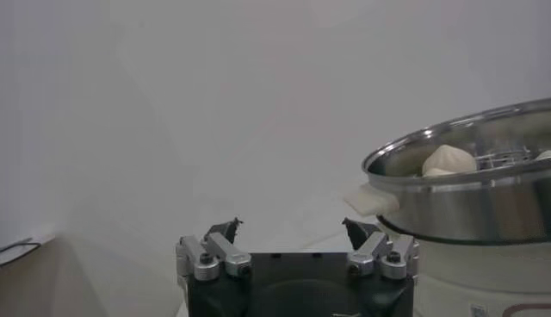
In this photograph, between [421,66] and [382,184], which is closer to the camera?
[382,184]

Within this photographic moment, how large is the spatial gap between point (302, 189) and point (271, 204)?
3.40 inches

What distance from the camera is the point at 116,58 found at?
2.013ft

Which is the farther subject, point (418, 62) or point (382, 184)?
point (418, 62)

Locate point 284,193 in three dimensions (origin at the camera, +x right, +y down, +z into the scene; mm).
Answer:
(19, 84, 713)

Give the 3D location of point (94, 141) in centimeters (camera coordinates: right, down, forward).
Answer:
(-41.3, -4.1, 63.6)

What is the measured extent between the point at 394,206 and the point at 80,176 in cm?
66.8

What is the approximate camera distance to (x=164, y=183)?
671mm

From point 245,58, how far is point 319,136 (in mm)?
255

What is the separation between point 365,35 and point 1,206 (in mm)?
924

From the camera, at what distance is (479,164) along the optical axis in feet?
1.423

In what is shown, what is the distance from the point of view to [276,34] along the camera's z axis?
649mm

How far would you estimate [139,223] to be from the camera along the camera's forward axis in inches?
26.75

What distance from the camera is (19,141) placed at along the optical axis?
61.5 centimetres

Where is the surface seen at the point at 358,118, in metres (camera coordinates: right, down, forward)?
(0.204, -0.103, 0.705)

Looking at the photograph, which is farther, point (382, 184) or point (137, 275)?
point (137, 275)

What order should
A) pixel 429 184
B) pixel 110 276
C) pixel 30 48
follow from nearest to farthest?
pixel 429 184
pixel 30 48
pixel 110 276

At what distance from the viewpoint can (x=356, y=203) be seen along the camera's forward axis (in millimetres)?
354

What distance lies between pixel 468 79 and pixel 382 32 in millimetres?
262

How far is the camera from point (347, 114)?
27.55 inches

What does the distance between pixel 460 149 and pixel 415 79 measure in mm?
337

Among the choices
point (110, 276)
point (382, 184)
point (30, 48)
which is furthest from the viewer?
point (110, 276)

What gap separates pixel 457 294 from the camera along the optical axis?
297 millimetres
